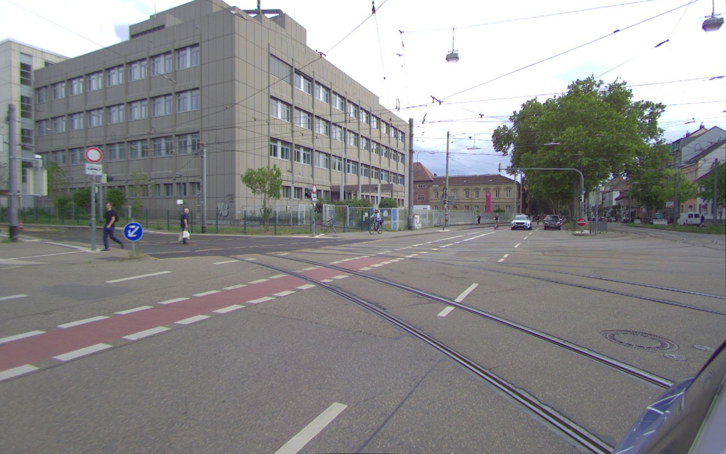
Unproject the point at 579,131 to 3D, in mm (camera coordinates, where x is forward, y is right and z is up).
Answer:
(39529, 23312, 9195)

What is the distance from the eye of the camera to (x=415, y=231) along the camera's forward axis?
3104 cm

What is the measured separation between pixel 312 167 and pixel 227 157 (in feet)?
47.2

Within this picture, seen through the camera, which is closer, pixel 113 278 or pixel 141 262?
pixel 113 278

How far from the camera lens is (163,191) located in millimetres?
43644

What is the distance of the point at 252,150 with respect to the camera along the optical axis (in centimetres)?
4070

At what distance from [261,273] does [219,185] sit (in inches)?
1301

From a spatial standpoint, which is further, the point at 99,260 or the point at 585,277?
the point at 99,260

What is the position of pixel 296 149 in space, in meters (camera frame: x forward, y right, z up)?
(48.44, -7.95, 9.11)

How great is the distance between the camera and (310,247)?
16.4 m

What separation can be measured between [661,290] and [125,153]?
53.1 meters

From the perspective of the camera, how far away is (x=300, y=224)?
1430 inches

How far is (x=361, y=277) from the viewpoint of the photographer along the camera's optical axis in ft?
28.9

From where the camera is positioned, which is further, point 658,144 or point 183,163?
point 658,144

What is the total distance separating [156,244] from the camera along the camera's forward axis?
1777 centimetres

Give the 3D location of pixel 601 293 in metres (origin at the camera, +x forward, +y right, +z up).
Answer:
(7.11, 4.60, -1.30)

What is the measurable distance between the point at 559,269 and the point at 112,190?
47.8 m

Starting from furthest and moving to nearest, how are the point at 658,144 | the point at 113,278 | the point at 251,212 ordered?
1. the point at 658,144
2. the point at 251,212
3. the point at 113,278

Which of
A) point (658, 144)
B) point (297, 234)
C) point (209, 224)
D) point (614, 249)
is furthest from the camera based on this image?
point (658, 144)

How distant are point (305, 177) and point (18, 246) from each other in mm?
34757

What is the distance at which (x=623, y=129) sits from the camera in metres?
40.5

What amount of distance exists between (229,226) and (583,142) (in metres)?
35.4

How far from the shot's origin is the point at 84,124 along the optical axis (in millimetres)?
50274
